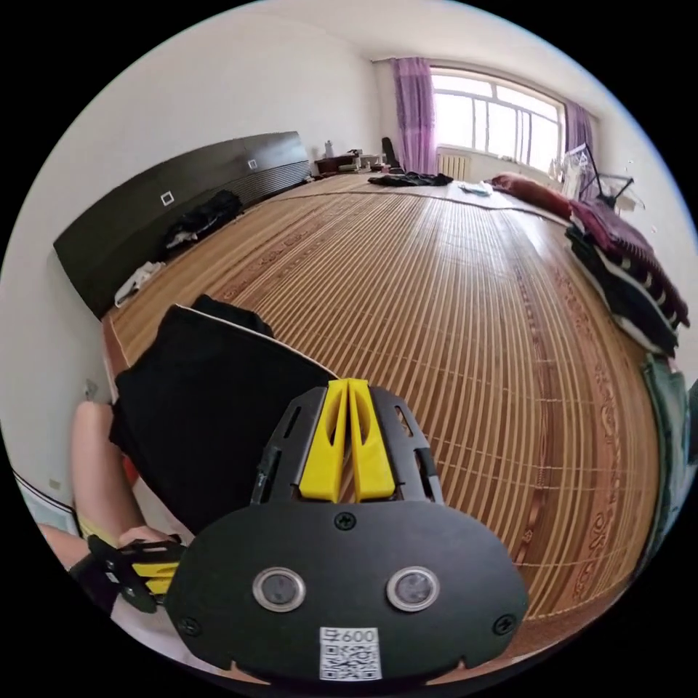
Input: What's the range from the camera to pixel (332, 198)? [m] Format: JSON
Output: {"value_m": 0.863}
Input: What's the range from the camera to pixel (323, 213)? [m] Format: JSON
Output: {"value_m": 0.722}
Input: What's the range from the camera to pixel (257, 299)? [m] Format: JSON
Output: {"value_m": 0.419}
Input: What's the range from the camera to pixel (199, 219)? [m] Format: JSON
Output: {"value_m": 0.776}
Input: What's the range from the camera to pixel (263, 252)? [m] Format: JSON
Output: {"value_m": 0.568}
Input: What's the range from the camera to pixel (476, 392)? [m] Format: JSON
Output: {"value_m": 0.247}
